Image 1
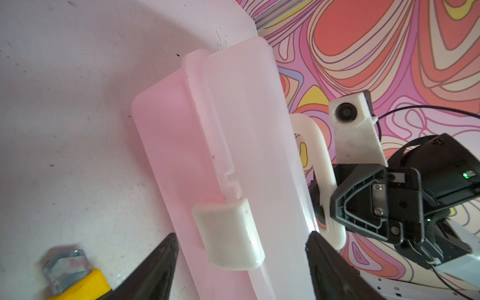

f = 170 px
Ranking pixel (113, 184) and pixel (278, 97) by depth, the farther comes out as pixel (113, 184).
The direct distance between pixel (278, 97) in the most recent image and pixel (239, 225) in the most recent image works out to 8.5 centimetres.
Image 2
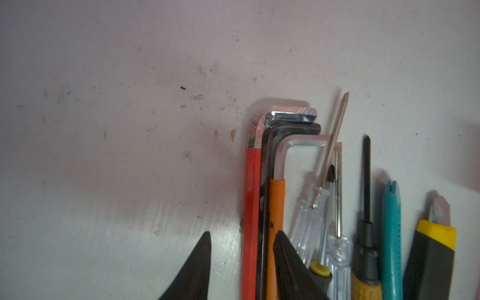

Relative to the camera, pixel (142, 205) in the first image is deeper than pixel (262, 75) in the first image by 6.2 centimetres.
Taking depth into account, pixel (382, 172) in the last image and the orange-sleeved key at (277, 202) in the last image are 10.0 centimetres apart.
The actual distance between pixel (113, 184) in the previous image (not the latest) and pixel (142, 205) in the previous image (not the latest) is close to 3.4 centimetres.
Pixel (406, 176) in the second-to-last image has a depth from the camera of 16.3 centimetres.
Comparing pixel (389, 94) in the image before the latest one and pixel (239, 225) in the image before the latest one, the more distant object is pixel (389, 94) in the image before the latest one.
